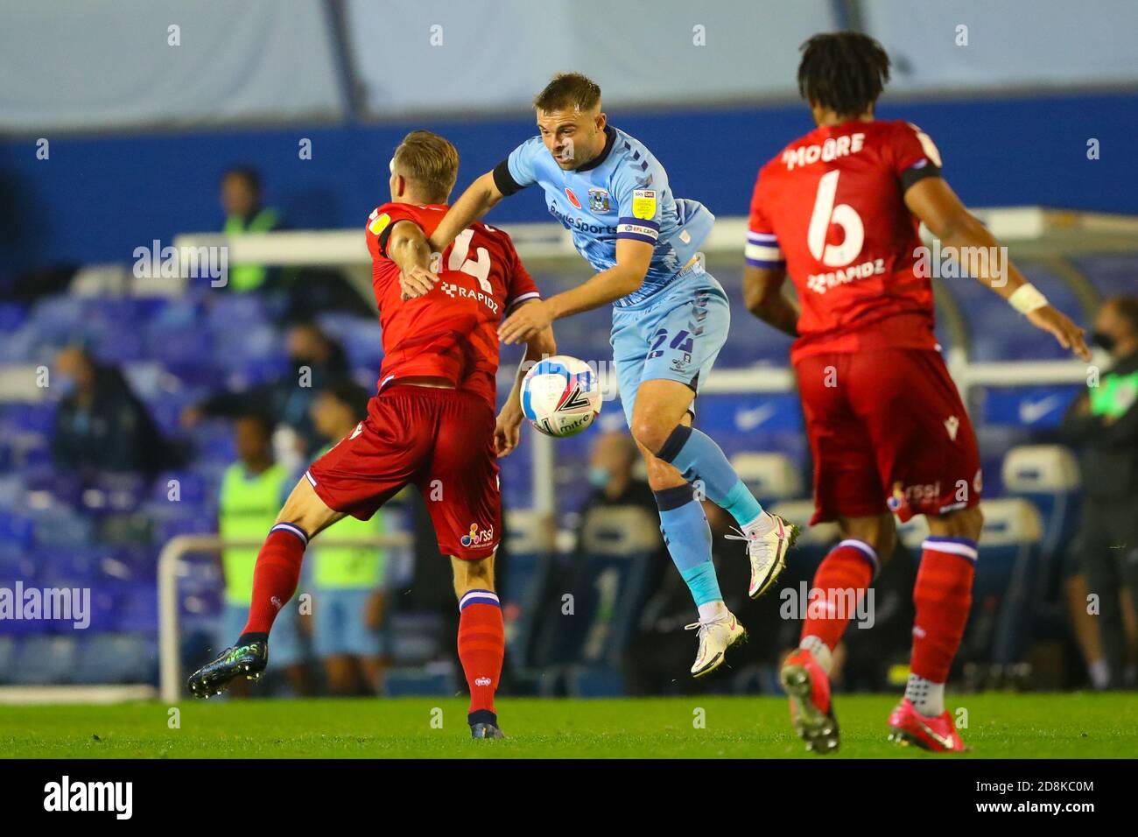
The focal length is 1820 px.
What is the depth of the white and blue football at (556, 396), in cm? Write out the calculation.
Edge pixels: (520, 396), (602, 396)
True size ~ 29.3 cm
Size in pixels = 602 - 520 = 82 px
Depth = focal length * true size / size in pixels = 1820 * 29.3 / 82 = 650.3 cm
